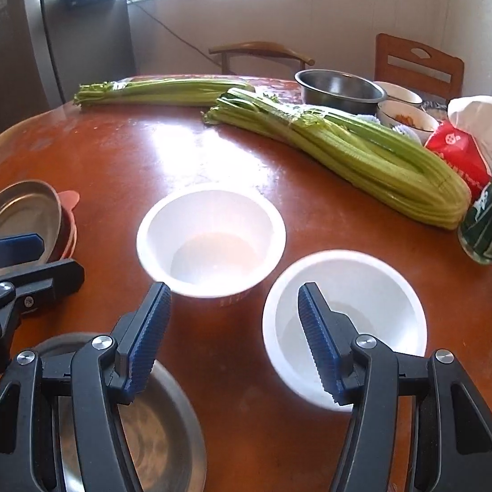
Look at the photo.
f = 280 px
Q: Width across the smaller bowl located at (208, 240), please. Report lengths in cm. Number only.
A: 10.8
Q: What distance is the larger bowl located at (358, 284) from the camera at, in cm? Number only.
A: 18.5
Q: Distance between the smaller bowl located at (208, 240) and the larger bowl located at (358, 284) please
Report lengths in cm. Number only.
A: 13.9
